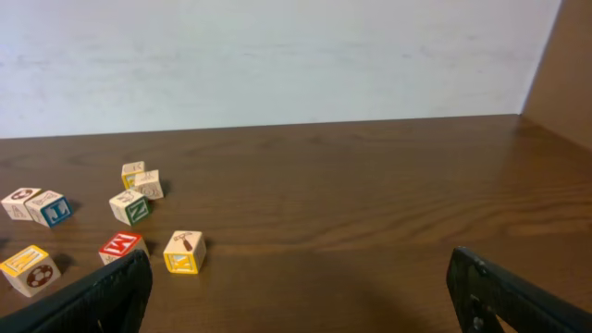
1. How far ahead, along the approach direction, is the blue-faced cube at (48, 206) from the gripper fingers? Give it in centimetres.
about 22.7 centimetres
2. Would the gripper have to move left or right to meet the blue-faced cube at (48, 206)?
left
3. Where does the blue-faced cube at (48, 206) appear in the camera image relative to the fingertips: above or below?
above
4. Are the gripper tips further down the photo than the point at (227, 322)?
no
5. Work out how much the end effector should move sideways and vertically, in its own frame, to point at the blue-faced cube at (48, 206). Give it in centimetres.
left 29.3 centimetres, then down 12.1 centimetres
